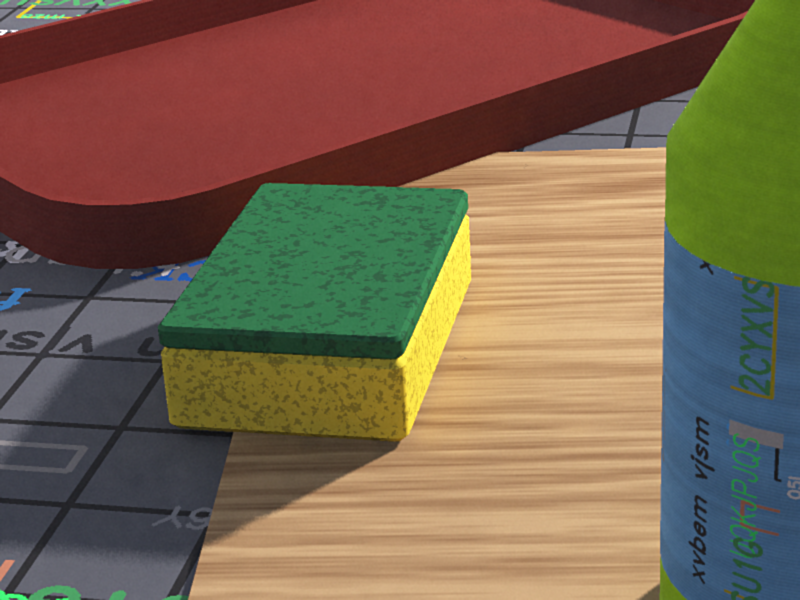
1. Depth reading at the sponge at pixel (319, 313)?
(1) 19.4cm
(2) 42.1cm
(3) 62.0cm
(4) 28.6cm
2
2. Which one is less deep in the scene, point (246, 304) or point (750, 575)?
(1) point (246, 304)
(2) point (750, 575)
2
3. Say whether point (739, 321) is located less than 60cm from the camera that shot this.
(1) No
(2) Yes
2
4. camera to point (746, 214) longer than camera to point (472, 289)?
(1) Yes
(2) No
2
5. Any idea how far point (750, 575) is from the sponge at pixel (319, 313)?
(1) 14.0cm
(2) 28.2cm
1
